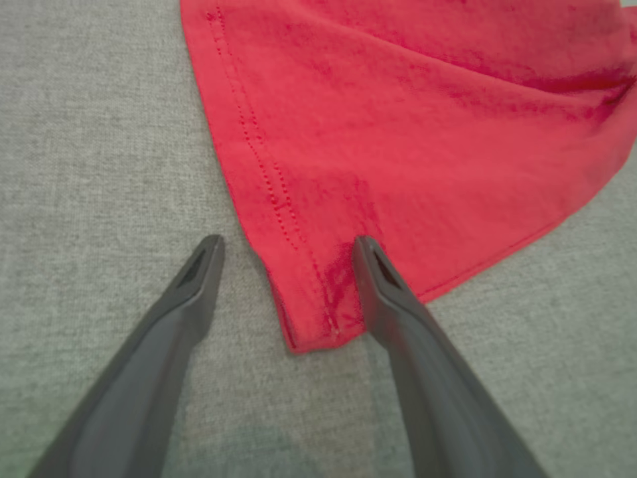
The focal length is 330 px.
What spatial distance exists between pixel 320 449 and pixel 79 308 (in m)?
0.07

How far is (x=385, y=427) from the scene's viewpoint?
0.09m

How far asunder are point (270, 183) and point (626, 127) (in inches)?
7.38

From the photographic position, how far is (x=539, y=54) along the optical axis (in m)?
0.17

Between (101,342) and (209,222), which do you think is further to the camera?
(209,222)

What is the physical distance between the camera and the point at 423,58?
0.15 metres

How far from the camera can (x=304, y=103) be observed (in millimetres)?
126

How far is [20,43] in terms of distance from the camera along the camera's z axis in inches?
3.96

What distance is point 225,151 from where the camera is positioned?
0.10m

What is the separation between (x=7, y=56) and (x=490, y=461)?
17.6cm

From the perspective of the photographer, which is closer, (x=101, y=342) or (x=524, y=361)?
(x=101, y=342)

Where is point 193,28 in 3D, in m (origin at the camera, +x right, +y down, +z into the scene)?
(-0.053, -0.090, 0.128)

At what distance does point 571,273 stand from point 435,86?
3.67 inches

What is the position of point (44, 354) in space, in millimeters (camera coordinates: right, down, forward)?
(-62, 27, 66)

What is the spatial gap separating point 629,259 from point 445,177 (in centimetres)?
9.2

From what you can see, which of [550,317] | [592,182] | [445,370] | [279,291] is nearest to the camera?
[445,370]

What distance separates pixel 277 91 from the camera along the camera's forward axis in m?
0.12

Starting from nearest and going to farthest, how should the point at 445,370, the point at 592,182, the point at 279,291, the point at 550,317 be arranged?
the point at 445,370
the point at 279,291
the point at 550,317
the point at 592,182

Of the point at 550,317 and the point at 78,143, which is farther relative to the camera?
the point at 550,317

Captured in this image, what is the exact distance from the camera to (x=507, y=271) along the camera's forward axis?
0.12m

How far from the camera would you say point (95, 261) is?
0.08m

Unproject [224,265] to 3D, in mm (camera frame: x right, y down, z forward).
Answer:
(-26, 7, 89)

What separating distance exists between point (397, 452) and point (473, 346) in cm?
3.9
